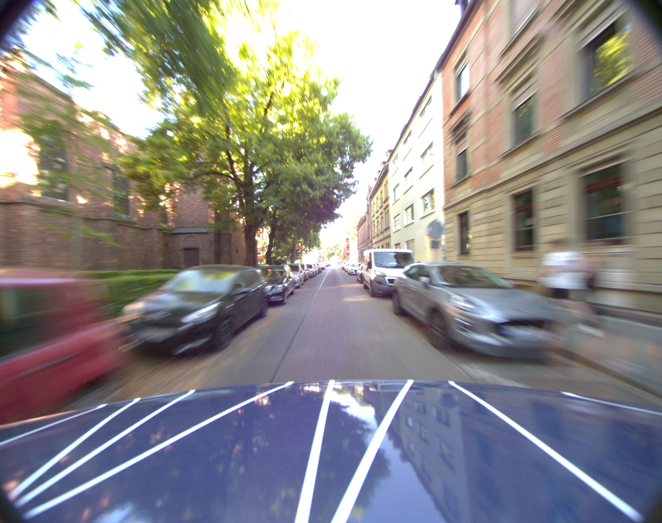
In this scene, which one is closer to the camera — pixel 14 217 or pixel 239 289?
pixel 239 289

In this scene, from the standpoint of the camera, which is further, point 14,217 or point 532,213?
point 14,217

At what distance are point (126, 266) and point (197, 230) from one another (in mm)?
7816

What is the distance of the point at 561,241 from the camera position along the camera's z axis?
627 cm

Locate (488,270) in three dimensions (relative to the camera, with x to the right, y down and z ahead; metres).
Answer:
(6.18, 0.26, 9.17)

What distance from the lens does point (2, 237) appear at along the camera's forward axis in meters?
12.8

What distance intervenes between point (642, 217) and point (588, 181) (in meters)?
1.74

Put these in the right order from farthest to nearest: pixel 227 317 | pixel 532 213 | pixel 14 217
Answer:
pixel 14 217
pixel 532 213
pixel 227 317

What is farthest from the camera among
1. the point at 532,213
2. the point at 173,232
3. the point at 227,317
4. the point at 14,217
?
the point at 173,232

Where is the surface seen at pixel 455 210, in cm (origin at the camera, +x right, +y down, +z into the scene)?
(605, -264, 1144)

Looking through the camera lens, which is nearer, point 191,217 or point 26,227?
point 26,227

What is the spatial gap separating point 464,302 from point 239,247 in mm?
33340

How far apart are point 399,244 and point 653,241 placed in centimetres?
1767

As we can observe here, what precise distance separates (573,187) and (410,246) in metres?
13.0

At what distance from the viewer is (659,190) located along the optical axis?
4379 millimetres

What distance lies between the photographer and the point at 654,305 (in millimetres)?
4478

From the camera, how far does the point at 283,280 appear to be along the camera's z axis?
9.43m

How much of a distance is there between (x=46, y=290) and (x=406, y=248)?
64.9ft

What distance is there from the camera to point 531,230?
29.1ft

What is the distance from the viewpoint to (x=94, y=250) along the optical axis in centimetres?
1759

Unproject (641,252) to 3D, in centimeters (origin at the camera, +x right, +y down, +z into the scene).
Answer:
(619, -23, 465)

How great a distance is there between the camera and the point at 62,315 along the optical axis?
1944 millimetres

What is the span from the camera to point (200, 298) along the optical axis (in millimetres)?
4415
